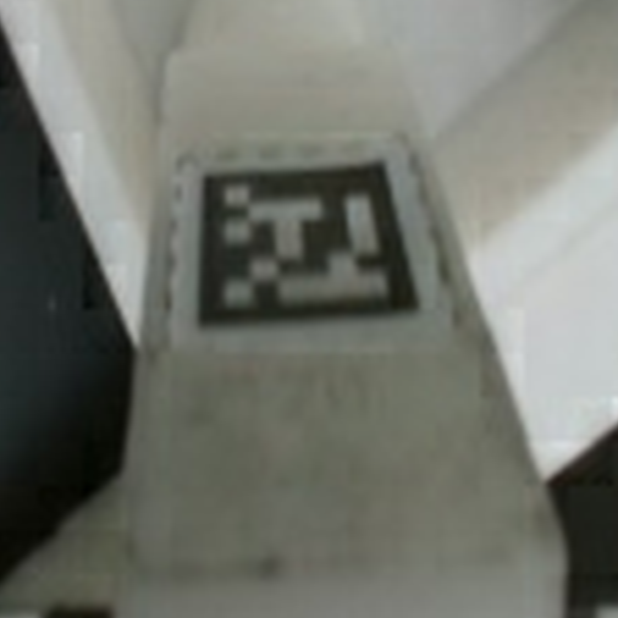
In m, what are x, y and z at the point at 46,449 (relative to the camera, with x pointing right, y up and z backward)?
(-0.051, -0.015, -0.170)

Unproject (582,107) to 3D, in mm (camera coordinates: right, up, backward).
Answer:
(43, 18, -138)

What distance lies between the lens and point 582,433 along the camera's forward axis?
0.472 ft

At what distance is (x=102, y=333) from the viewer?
16.4 centimetres

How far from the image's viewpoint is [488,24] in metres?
0.15

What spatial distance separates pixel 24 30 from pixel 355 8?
0.06 metres

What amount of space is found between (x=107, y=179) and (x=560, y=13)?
80mm

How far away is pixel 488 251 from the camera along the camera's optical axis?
0.13 m

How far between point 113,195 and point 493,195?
59mm

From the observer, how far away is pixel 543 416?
14.2cm

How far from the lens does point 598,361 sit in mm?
140

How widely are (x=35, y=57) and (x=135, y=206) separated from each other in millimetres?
19

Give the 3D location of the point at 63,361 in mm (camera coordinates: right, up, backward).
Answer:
(-47, -6, -165)

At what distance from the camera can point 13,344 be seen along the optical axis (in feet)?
0.54

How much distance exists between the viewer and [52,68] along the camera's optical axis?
121 mm

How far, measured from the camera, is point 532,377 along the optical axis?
0.14 m
